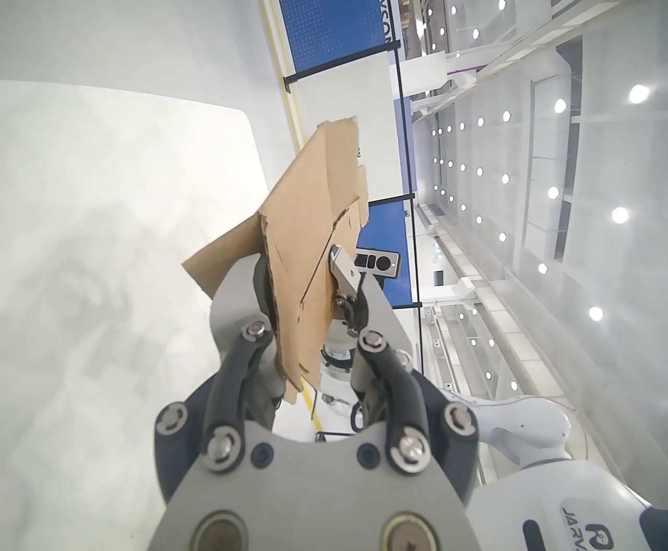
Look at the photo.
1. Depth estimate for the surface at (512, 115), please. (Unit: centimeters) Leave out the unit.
410.6
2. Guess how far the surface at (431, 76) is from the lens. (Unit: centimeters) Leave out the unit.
367.7
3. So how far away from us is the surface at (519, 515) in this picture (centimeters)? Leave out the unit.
32.5
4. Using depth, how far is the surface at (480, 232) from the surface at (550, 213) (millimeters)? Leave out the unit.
1687
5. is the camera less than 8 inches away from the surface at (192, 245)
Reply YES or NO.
NO.
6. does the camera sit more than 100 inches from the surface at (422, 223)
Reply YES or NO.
YES.
